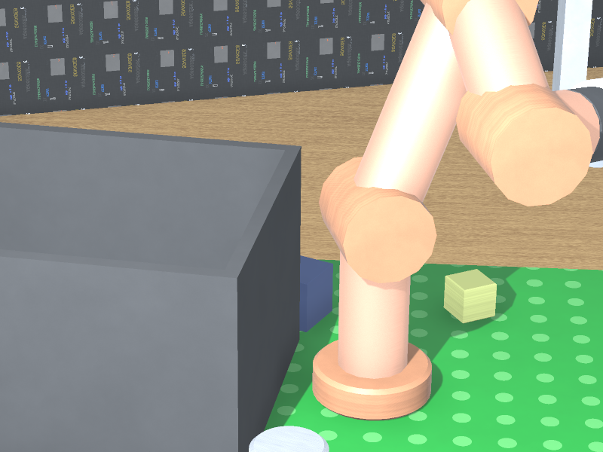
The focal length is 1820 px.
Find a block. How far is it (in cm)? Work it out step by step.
Location: (469, 296)
Edges: (444, 296), (495, 296)
Size in pixels = 495 - 444 = 51 px
True size ~ 5.6 cm
Depth = focal length * true size / size in pixels = 1820 * 5.6 / 51 = 199.8 cm
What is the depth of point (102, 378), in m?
1.619
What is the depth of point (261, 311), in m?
1.682
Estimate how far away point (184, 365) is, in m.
1.598
